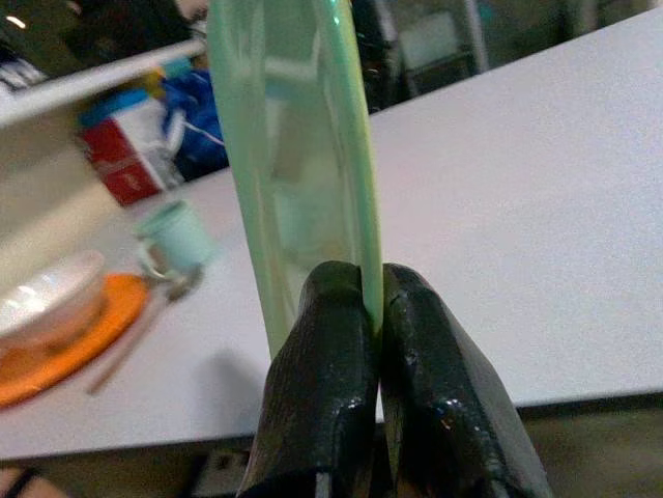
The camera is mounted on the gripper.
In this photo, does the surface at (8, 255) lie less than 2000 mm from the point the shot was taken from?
Yep.
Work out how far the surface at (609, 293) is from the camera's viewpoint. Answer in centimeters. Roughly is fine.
About 25 cm.
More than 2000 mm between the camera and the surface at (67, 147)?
Nope.
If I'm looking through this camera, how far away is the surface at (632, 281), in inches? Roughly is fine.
About 10 in.
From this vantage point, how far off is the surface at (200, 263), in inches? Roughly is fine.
About 22 in.
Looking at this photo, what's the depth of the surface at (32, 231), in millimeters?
About 882 mm.
